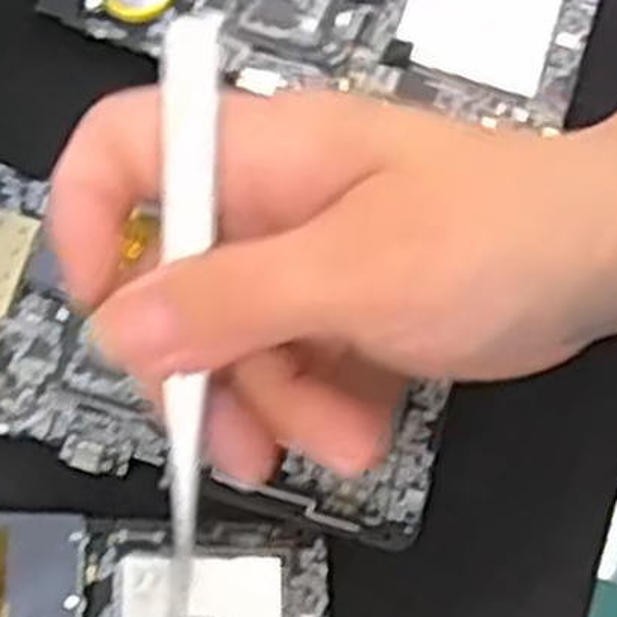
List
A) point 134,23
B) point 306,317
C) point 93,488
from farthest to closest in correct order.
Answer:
point 134,23 > point 93,488 > point 306,317

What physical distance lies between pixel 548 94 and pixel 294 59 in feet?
0.247

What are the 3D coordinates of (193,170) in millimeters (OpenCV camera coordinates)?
(-24, -29, 245)

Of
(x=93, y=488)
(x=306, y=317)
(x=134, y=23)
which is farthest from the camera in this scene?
(x=134, y=23)

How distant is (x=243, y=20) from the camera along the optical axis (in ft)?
1.153

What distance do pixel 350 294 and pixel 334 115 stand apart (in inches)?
1.50

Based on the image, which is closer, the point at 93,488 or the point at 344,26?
the point at 93,488

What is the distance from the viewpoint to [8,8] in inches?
14.18

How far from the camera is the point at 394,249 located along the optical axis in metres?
0.228

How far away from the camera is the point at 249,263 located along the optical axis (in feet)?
0.752

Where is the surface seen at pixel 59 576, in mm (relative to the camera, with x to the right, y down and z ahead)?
(-62, 67, 288)

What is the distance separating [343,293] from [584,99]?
0.530 feet

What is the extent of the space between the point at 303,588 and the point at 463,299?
4.05 inches

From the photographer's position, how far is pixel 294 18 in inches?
13.97

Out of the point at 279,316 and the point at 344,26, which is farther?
the point at 344,26

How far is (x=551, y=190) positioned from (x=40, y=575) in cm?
15.3

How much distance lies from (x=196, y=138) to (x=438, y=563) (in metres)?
0.130

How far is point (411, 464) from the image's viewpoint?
311mm

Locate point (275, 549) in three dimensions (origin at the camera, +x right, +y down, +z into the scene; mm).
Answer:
(-9, 61, 300)

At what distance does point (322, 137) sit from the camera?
239 millimetres

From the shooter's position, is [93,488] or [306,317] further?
[93,488]

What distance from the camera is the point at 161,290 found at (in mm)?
233

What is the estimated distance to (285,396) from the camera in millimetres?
253
